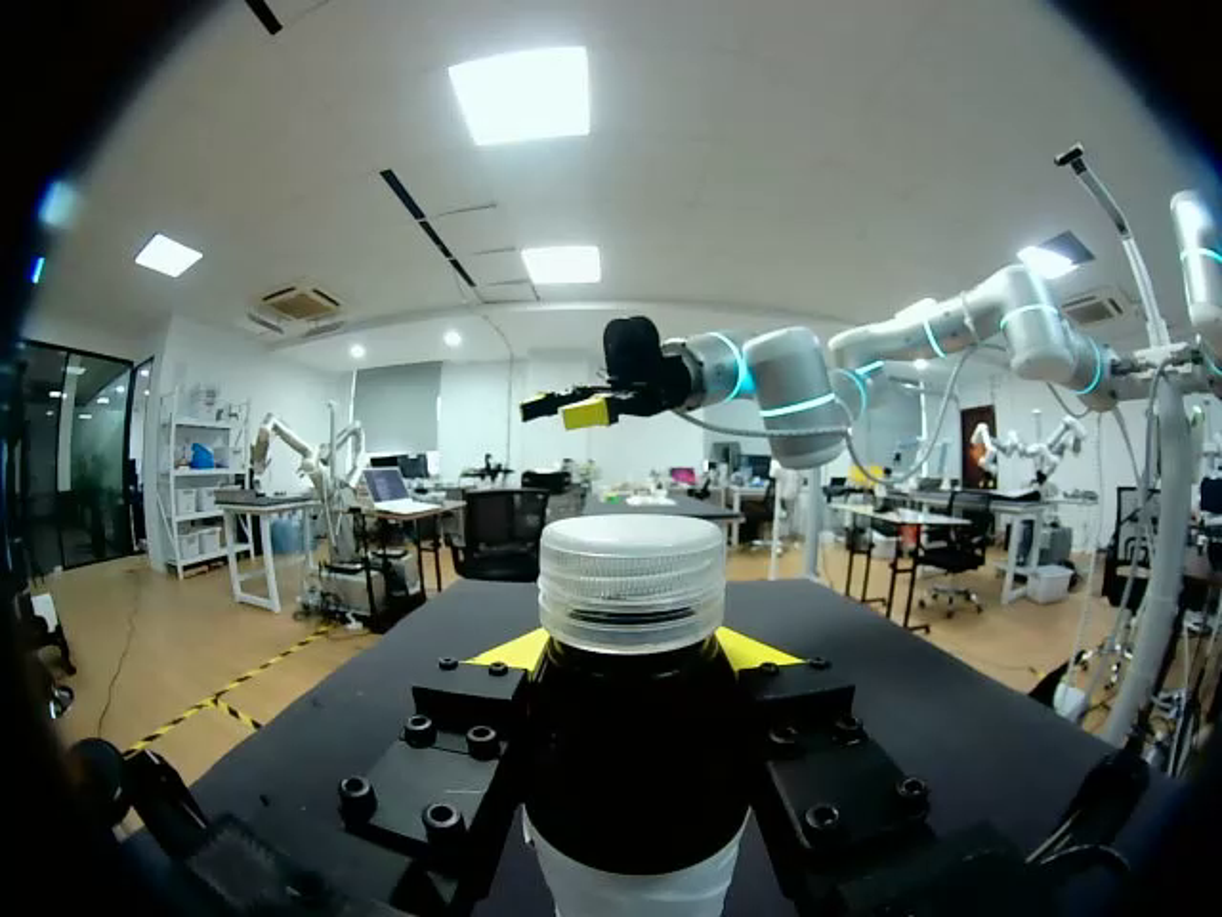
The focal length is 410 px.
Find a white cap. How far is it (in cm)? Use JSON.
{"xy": [631, 583], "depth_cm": 8.1}
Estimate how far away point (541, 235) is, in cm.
190.7
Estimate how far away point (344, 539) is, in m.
1.779
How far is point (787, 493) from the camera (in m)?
3.890
